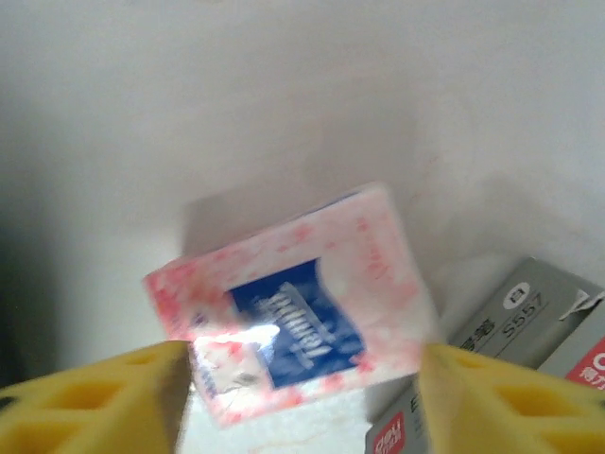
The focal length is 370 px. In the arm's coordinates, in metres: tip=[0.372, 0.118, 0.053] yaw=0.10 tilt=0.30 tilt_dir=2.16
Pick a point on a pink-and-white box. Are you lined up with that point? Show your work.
Pink-and-white box: pixel (293, 307)
Spot straight below the gripper: (309, 346)
Error right in the image ~ -0.005 m
Error up in the image ~ 0.011 m
Image right, in the arm's axes = (cos(yaw), sin(yaw)) = (cos(0.10), sin(0.10)) = (0.995, 0.100)
Image up, in the arm's axes = (-sin(yaw), cos(yaw)) = (-0.100, 0.995)
Move = error right * image right + error up * image up = -0.005 * (0.995, 0.100) + 0.011 * (-0.100, 0.995) = (-0.006, 0.010) m
Goal = tip + move = (0.372, 0.118) + (-0.006, 0.010) = (0.366, 0.128) m
Length of the move = sqrt((-0.006)**2 + 0.010**2) = 0.012 m
Lined up (within 0.02 m)? 0.012 < 0.02, so yes
